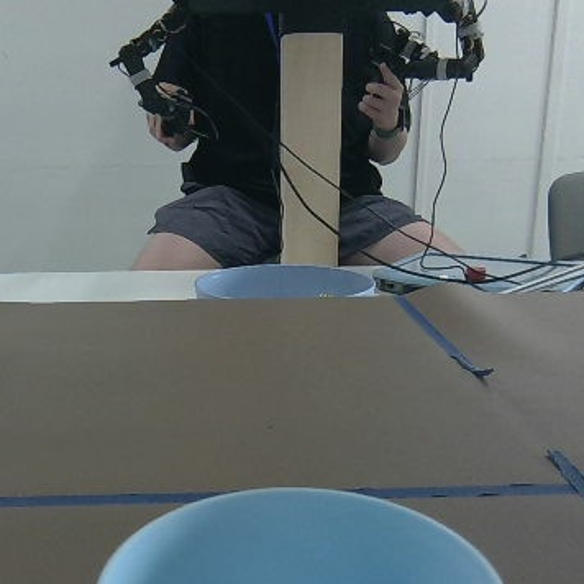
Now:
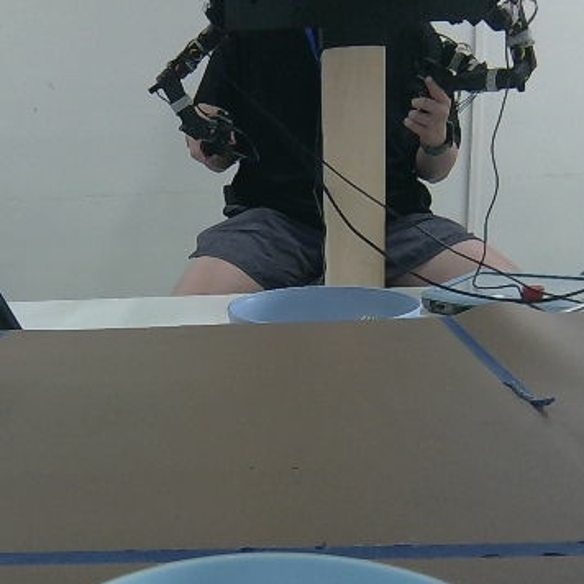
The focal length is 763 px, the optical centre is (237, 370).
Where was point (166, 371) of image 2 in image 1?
[144, 342]
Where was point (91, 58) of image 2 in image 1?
[46, 28]
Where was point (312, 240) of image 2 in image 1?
[268, 218]
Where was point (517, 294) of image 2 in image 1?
[461, 275]
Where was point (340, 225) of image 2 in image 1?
[296, 205]
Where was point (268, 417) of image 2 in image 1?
[242, 384]
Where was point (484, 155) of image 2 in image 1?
[433, 140]
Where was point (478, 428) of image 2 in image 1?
[427, 394]
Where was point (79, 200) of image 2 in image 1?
[33, 173]
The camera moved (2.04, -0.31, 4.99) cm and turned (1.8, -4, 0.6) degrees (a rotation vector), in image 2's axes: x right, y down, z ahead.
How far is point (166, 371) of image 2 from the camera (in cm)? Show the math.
Same point in image 1: (144, 342)
Lens distortion: small
With the camera's turn undone = (144, 342) rotated by (-1.8, 4, -0.6) degrees = (198, 367)
Parallax in x = 198 - 166 = 32 px
Pixels from centre = 198 - 237 = -39 px
Depth = (focal length * move right - pixels from centre * move ahead) / parallax = (763 * 2.04 - (-39) * 4.99) / 32 = (1556.52 - (-194.61)) / 32 = 1751.13 / 32 = 54.7 cm
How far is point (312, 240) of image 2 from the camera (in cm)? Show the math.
Same point in image 1: (268, 218)
Lens distortion: small
With the camera's turn undone = (268, 218) rotated by (-1.8, 4, -0.6) degrees = (320, 241)
Parallax in x = 320 - 312 = 8 px, too small to triangulate
Depth by eye: about 152.9 cm
